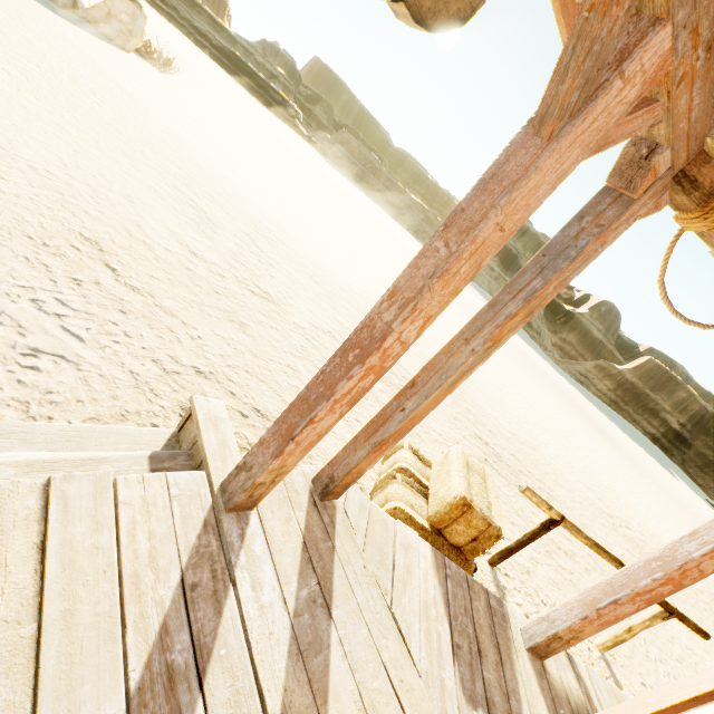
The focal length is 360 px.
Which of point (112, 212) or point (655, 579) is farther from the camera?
point (112, 212)

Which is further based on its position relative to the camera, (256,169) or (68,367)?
(256,169)

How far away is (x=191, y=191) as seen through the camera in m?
6.88

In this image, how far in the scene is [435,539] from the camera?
10.1ft

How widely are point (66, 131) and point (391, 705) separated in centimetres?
756

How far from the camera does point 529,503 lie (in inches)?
252

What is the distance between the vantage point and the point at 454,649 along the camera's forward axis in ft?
7.55

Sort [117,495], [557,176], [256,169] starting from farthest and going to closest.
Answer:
[256,169], [117,495], [557,176]

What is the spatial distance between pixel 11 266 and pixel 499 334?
3641 mm

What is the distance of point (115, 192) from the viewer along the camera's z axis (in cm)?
483

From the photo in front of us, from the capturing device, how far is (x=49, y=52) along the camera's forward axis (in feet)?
24.5

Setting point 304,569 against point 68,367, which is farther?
point 68,367

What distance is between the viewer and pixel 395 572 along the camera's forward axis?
8.01 feet

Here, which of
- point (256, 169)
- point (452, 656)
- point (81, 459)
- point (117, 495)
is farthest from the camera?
point (256, 169)

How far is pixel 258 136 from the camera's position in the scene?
77.3 feet

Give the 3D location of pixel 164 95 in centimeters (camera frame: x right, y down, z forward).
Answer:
(-672, -914, 1247)

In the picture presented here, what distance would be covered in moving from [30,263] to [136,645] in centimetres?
308

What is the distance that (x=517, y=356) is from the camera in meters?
29.8

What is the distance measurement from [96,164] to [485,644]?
7.11 metres

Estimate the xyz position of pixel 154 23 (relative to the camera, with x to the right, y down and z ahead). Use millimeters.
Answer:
(-23786, -39120, 41938)

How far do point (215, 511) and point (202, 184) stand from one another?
7.74 metres

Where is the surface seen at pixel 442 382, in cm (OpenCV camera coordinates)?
(49, 15, 206)

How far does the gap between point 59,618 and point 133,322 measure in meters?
2.52
